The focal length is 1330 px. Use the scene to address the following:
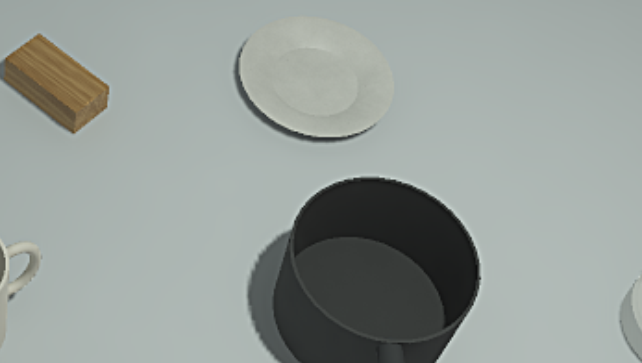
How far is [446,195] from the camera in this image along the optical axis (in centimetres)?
134.2

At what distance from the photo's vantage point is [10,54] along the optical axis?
1.286 m

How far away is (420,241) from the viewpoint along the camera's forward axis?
4.128ft

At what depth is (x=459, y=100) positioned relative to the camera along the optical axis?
1421 millimetres

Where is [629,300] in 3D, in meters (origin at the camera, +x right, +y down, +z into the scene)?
(0.290, 0.112, 1.280)

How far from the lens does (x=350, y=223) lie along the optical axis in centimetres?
126.3

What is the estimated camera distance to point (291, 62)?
139.8 centimetres

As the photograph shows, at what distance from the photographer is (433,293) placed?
4.150 feet

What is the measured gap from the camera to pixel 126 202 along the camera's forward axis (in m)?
1.255

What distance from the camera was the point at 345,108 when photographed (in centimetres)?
137.6
